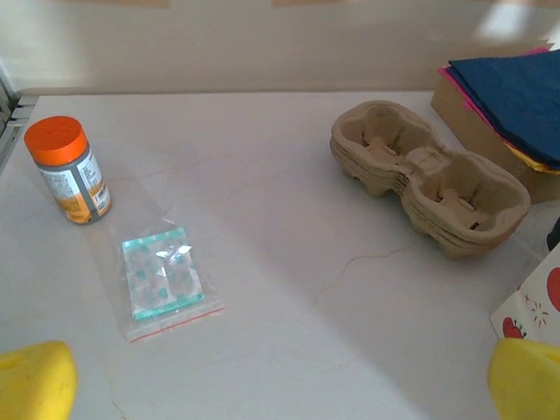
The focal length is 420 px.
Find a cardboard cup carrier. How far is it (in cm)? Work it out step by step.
Pixel: (426, 177)
Endpoints: (347, 110), (509, 237)
Size in the image = sqrt((509 - 347)^2 + (237 - 110)^2) = 206 px
Actual size: about 21.6 cm
Depth = focal length * actual size / size in the image = 420 * 21.6 / 206 = 44.0 cm
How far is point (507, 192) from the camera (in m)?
0.415
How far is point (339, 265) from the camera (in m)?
0.428
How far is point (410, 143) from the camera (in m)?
0.481
